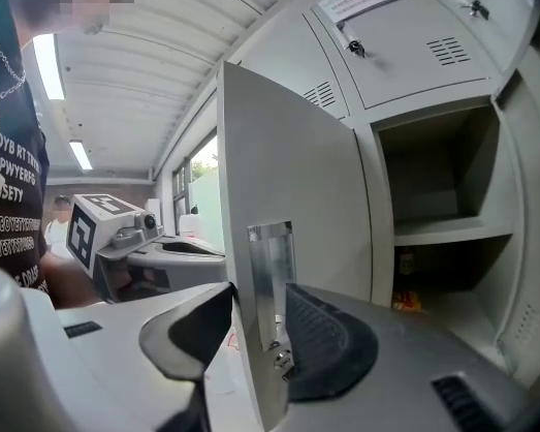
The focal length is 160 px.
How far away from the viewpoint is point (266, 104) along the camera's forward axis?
0.111 m

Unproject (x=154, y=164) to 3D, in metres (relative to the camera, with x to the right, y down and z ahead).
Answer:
(-3.046, -1.338, 3.378)

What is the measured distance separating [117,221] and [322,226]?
214mm

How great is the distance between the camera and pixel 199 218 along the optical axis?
1.558 m

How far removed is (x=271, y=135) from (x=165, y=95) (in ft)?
7.910

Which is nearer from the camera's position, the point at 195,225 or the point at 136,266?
the point at 136,266

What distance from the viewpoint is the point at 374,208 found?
245 millimetres

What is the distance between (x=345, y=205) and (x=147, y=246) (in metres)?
0.228

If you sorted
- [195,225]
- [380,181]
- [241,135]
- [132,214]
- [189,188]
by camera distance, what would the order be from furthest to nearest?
[189,188]
[195,225]
[380,181]
[132,214]
[241,135]

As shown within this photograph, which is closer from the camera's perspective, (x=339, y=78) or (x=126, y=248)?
(x=126, y=248)

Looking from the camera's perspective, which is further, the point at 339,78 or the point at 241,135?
the point at 339,78

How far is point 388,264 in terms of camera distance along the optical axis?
0.234 meters

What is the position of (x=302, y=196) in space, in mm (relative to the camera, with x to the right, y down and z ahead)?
(27, -16, 128)

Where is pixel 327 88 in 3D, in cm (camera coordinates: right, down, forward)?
(13.1, -27.5, 27.1)

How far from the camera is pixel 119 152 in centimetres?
232.4

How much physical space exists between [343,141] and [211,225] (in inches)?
91.54

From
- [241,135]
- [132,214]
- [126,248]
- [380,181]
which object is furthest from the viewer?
[380,181]

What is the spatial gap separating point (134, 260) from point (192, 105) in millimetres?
2194

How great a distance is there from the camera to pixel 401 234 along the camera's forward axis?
272 millimetres

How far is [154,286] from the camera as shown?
0.125 m

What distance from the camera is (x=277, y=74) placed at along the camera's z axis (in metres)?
0.352

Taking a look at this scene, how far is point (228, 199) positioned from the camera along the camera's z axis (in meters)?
0.098

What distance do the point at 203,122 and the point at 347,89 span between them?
2129mm
